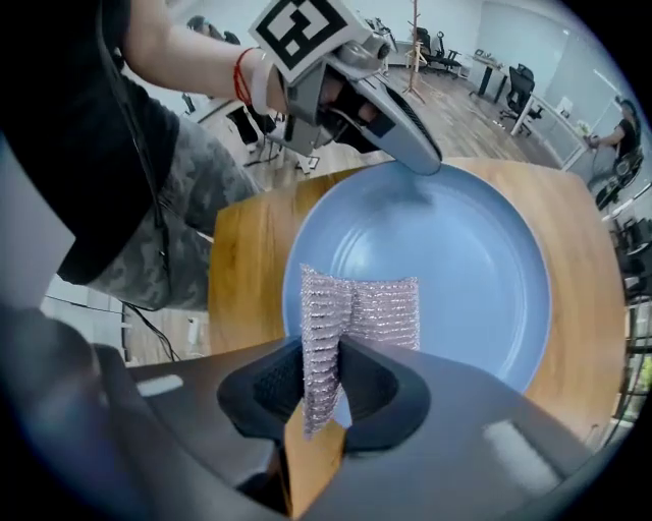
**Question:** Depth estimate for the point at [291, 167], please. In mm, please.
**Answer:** The z-distance from the camera to the point at [291, 167] is 1178 millimeters.

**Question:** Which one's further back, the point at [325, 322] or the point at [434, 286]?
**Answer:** Of the point at [325, 322] and the point at [434, 286], the one sitting further away is the point at [434, 286].

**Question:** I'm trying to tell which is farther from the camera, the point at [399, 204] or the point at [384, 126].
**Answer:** Of the point at [399, 204] and the point at [384, 126], the more remote from the camera is the point at [399, 204].

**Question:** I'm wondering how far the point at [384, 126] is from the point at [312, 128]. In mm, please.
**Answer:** The segment joining the point at [312, 128] and the point at [384, 126] has a length of 71 millimeters.

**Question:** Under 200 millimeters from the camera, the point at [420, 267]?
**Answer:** Yes

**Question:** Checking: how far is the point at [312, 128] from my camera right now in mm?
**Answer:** The depth of the point at [312, 128] is 122 millimeters.

